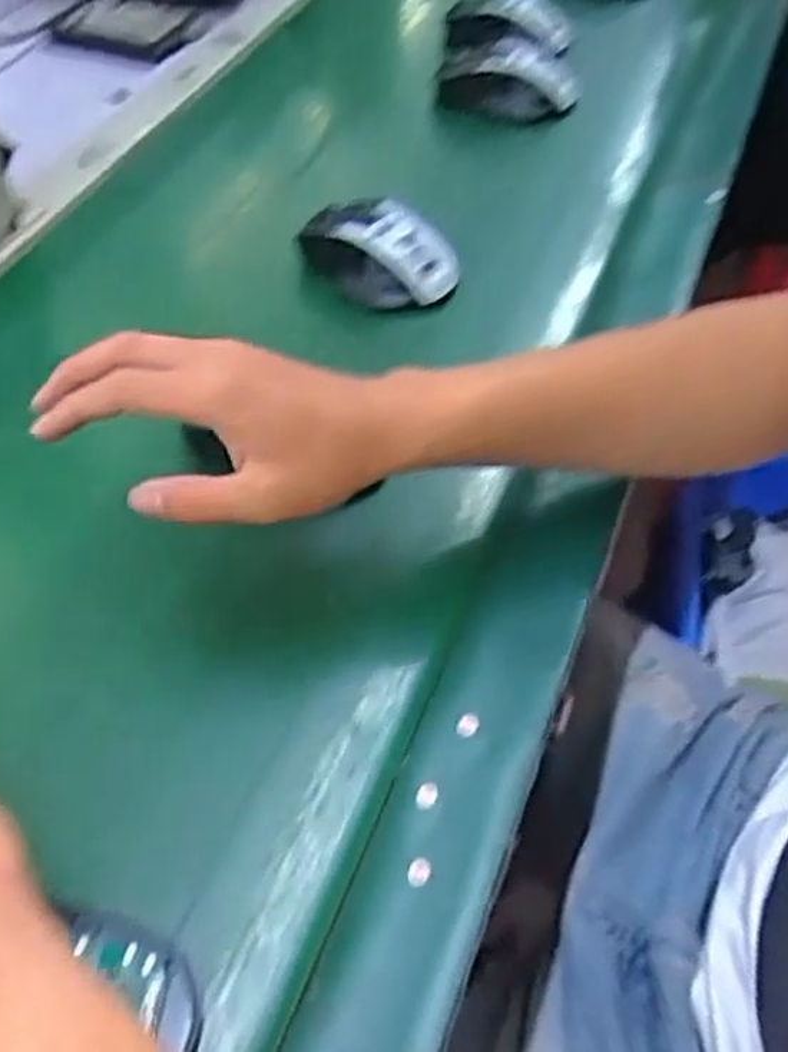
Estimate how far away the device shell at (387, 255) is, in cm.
62.5
